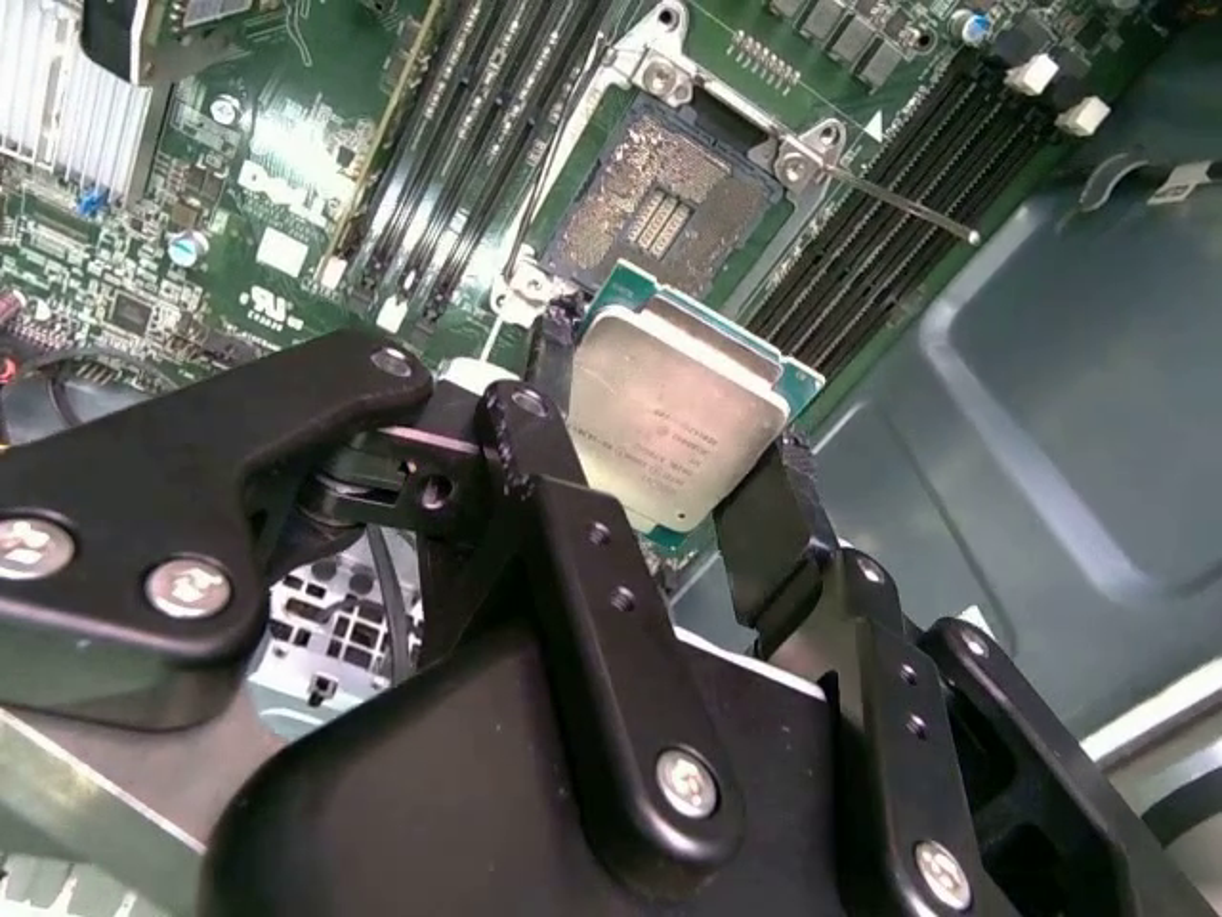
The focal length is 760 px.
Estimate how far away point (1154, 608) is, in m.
0.147
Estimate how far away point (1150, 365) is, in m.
0.173
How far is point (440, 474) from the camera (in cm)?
10.8
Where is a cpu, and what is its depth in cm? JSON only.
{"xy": [680, 425], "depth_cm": 14.7}
